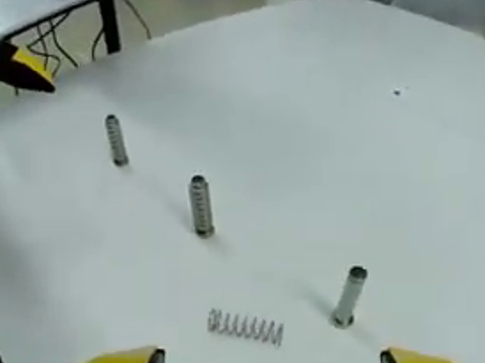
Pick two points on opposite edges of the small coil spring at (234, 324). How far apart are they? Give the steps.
Real span ≈ 5.4 cm
Edge pixels: (207, 319), (282, 335)
Span in the image = √((282 - 207)² + (335 - 319)²) = 77 px
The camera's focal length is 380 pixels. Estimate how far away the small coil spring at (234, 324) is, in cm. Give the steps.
Depth = focal length × real span / span in the image = 380 × 5.4 / 77 = 26.6 cm
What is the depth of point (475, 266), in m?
0.291
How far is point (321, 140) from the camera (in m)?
0.430
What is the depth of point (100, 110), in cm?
48.6
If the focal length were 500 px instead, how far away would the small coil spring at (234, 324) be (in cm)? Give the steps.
Depth = focal length × real span / span in the image = 500 × 5.4 / 77 = 35.1 cm
